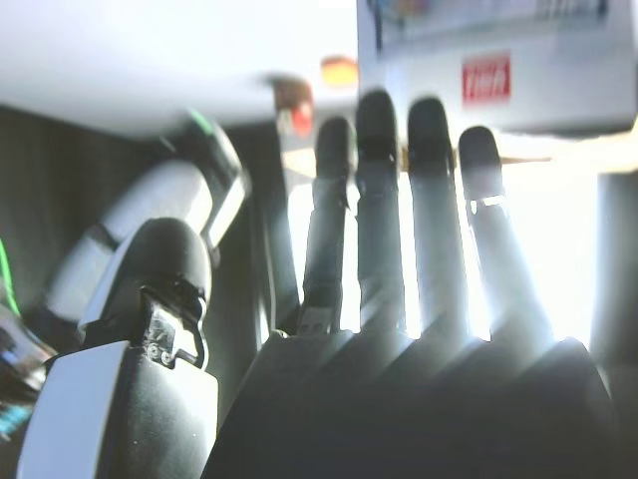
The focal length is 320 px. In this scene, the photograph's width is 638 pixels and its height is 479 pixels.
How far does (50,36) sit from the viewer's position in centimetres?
32.3

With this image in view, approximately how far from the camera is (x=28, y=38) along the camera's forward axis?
0.33 m

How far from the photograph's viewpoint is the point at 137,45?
34.2cm

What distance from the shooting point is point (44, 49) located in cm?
34.5

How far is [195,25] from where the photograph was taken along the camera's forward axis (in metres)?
0.31

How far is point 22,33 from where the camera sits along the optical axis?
317 millimetres

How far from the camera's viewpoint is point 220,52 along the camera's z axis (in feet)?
1.16

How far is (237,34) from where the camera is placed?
0.32 m
